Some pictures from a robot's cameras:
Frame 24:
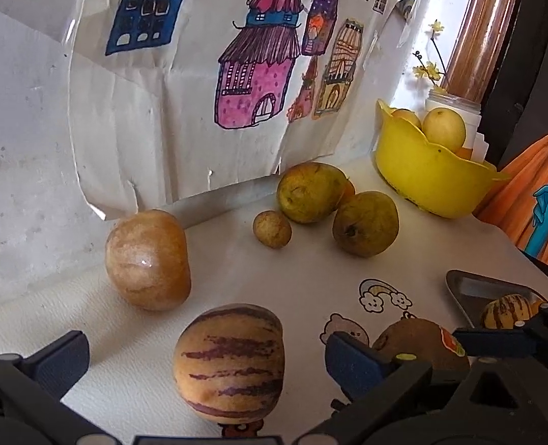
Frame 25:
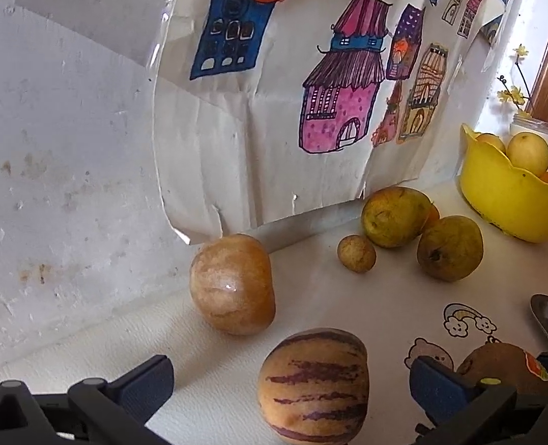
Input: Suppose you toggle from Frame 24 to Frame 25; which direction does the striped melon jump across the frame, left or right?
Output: right
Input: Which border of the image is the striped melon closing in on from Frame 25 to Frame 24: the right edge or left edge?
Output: left edge
